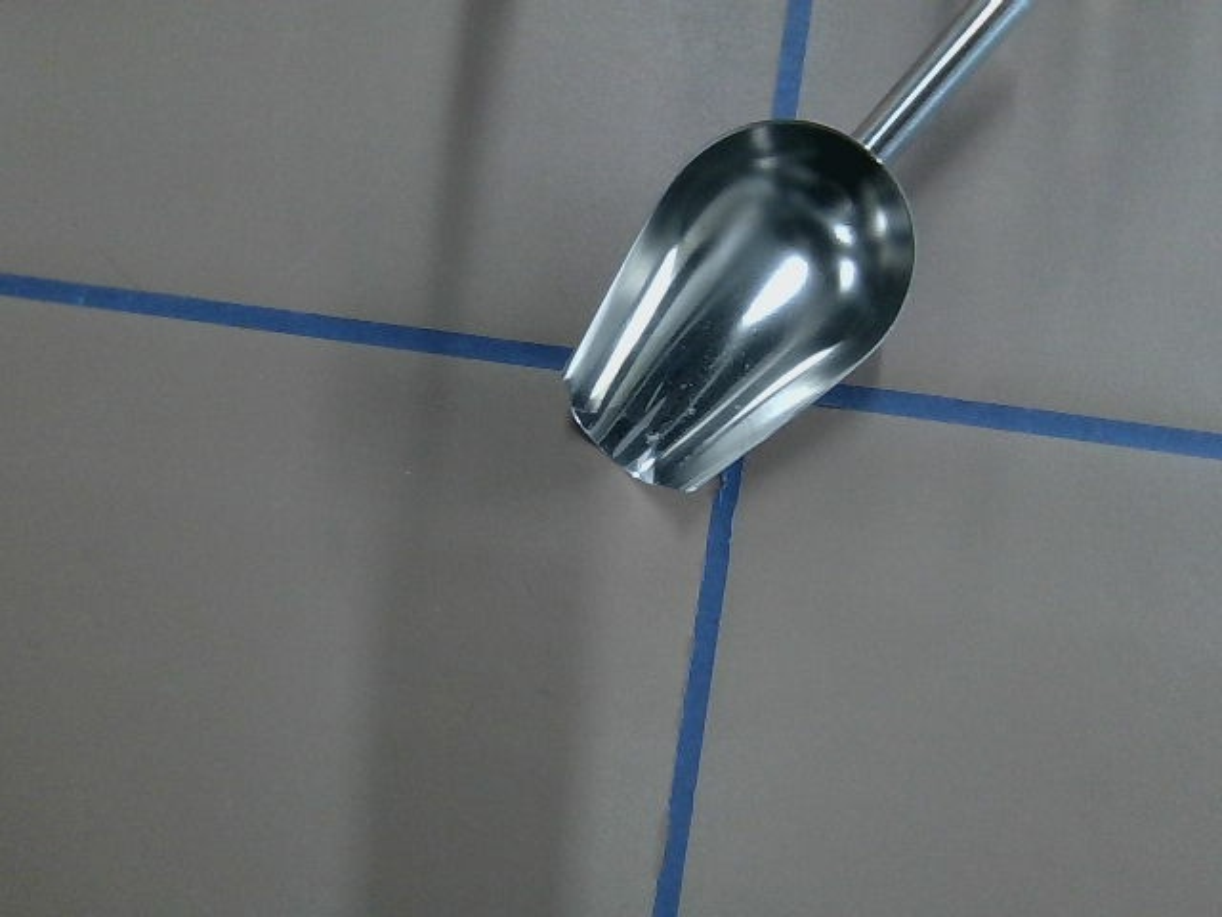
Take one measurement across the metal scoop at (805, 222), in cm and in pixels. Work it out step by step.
True size ≈ 9.0 cm
Endpoints: (698, 155), (907, 286)
Size in pixels = √((907 − 698)² + (286 − 155)²) = 247 px
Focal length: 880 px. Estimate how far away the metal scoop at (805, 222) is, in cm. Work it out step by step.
Distance = focal length × true size / size in pixels = 880 × 9.0 / 247 = 32.1 cm
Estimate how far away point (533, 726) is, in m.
0.369
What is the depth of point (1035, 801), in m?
0.353
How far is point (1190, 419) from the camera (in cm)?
34.9
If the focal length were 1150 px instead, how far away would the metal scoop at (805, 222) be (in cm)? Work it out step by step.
Distance = focal length × true size / size in pixels = 1150 × 9.0 / 247 = 41.9 cm
